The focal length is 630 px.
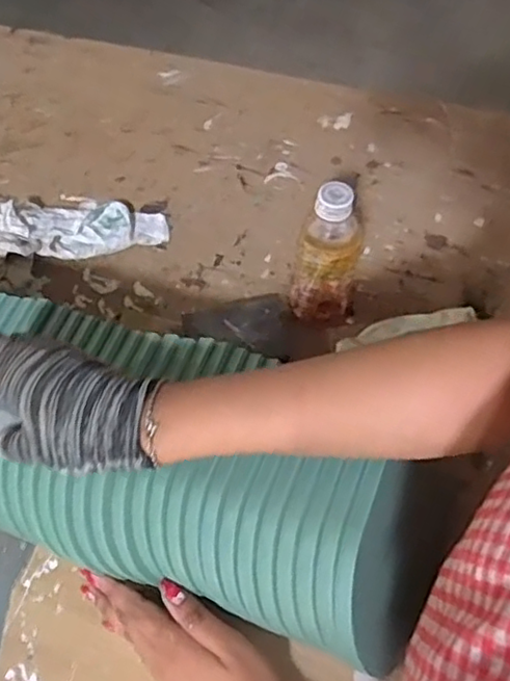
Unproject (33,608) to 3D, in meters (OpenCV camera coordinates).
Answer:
(-0.189, 0.225, 0.523)

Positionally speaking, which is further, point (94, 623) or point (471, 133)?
point (471, 133)

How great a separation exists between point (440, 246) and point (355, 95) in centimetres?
26.2

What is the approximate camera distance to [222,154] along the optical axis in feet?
2.59

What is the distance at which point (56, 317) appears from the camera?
20.20 inches

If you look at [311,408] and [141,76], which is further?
[141,76]

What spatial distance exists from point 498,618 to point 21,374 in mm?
289

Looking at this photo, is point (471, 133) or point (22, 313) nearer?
point (22, 313)

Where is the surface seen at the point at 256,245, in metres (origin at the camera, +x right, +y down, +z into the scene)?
(-0.002, -0.110, 0.725)

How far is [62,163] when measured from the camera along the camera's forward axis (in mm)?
777

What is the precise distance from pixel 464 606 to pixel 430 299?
0.47m

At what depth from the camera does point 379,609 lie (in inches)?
18.77

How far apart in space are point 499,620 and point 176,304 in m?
0.50

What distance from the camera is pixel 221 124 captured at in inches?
32.19

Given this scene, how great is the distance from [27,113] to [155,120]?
0.17 metres

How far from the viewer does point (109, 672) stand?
502 millimetres

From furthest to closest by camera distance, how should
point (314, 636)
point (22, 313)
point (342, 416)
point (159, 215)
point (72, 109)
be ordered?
point (72, 109) > point (159, 215) > point (22, 313) > point (314, 636) > point (342, 416)

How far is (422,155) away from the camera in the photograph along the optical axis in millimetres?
802

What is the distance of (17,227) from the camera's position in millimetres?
661

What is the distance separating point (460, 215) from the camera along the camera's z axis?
0.76m

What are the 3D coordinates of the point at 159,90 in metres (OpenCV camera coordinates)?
(-0.133, -0.342, 0.844)

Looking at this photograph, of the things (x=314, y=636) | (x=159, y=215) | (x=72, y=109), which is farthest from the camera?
(x=72, y=109)

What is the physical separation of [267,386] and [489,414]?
0.12 metres
